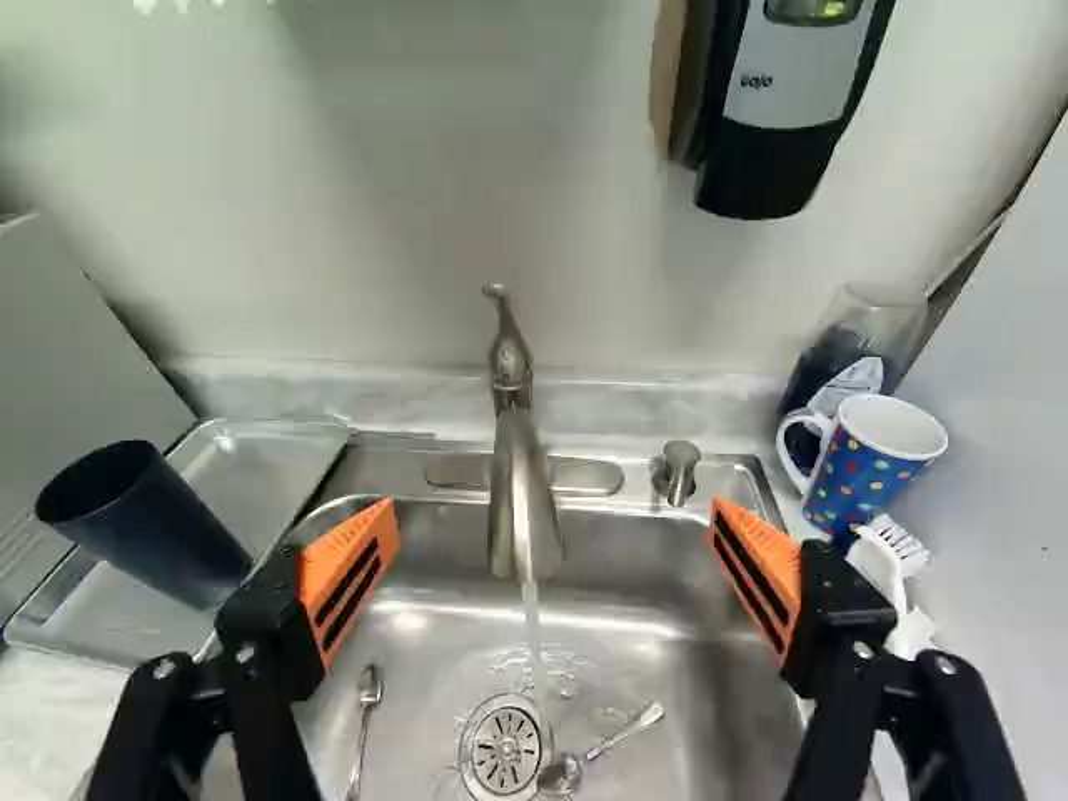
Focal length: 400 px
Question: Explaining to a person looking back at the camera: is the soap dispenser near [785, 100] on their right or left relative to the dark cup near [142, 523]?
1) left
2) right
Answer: 1)

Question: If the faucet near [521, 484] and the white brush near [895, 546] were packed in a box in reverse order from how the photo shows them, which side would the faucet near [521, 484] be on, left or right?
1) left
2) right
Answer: 2)

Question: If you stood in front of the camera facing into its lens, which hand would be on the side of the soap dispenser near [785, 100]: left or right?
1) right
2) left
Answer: 2)

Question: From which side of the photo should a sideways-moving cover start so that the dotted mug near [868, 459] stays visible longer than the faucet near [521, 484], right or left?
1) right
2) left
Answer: 2)

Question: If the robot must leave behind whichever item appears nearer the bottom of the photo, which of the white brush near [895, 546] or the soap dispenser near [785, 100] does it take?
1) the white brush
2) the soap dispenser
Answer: 2)

